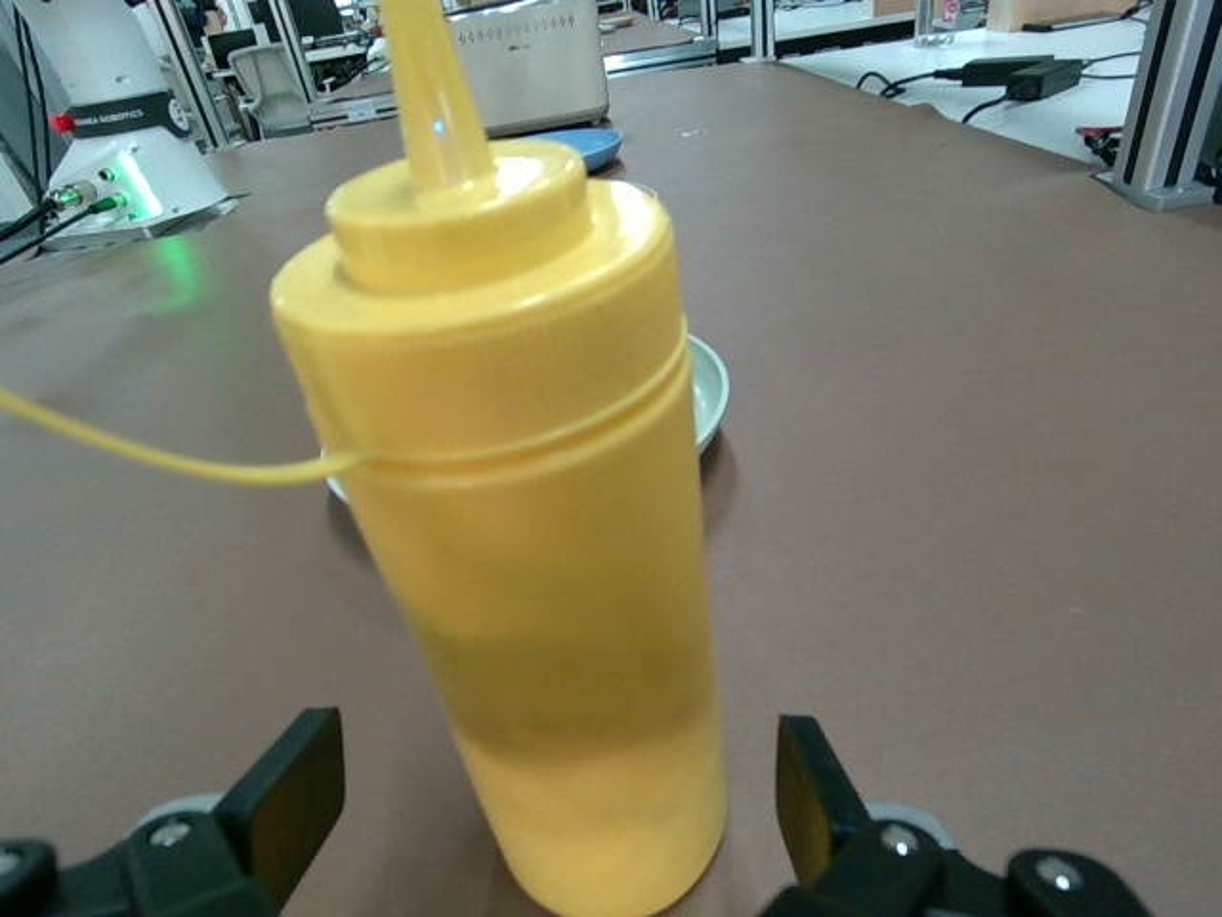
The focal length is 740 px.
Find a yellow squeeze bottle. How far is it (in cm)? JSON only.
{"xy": [482, 325], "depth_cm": 9.0}
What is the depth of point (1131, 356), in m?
0.374
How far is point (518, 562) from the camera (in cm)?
10.8
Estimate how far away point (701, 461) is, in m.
0.347
